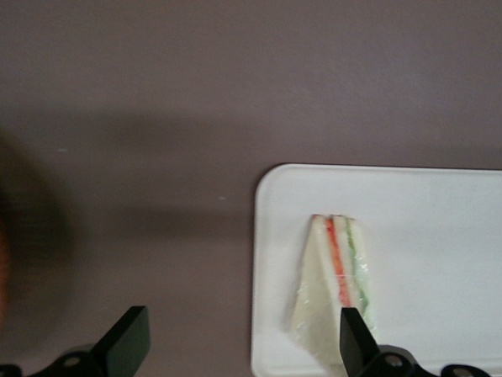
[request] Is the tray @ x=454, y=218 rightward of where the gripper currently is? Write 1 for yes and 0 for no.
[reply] 1
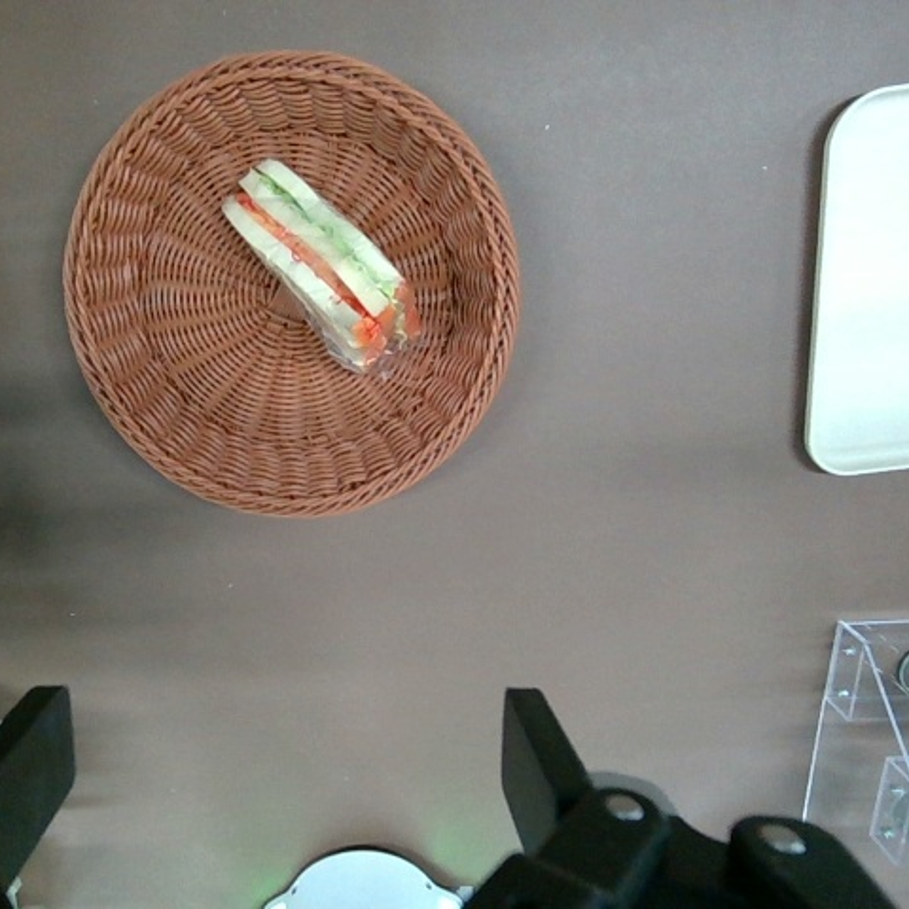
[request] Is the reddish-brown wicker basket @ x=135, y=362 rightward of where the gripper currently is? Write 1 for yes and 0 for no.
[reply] 0
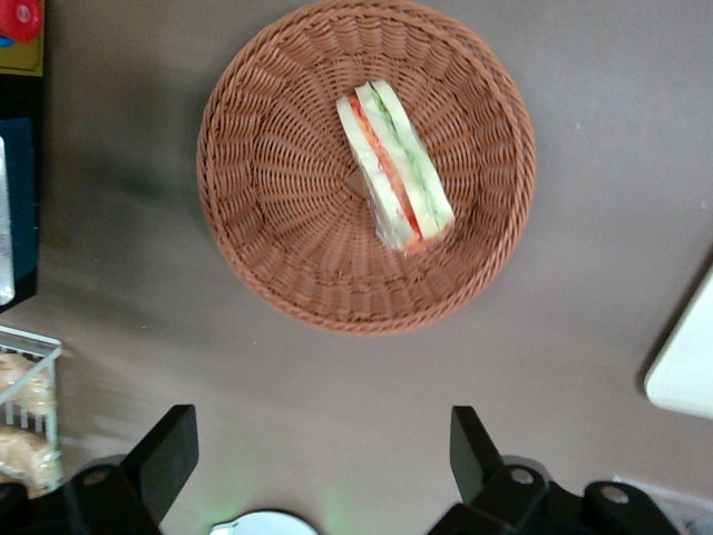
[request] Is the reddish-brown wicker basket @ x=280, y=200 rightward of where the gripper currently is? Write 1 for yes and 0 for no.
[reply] 0
